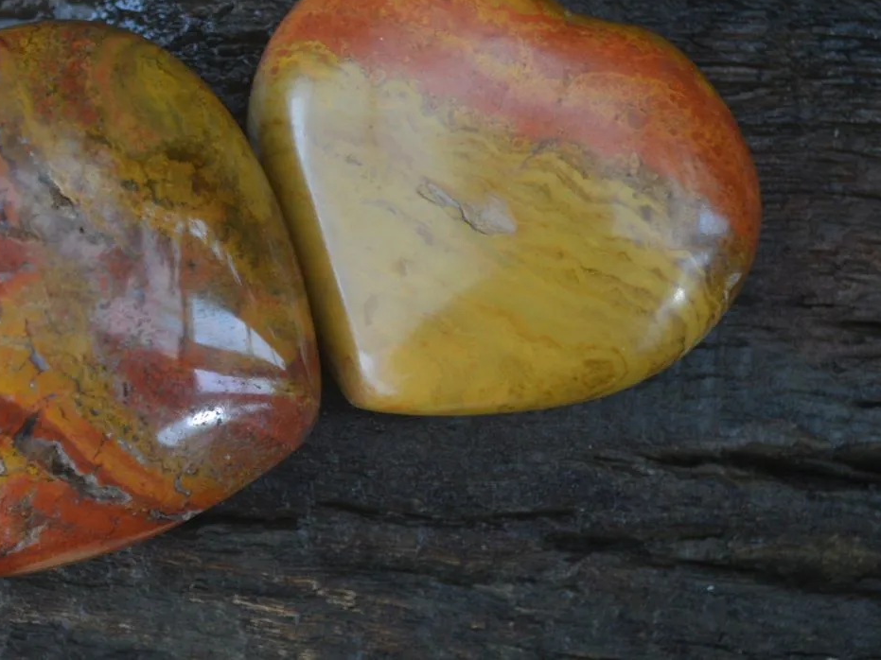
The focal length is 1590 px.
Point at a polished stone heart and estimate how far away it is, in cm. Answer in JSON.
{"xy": [46, 313], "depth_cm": 18.4}
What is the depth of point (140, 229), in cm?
18.6
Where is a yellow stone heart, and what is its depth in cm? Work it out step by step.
Location: (494, 186)
Edge pixels: (270, 43), (712, 326)
Size in pixels = √((712 - 270)² + (326 - 43)²) = 525 px
Real size ≈ 6.5 cm
Distance = focal length · real size / size in pixels = 1590 · 6.5 / 525 = 19.7 cm
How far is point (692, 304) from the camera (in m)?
0.197
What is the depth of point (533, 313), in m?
0.196
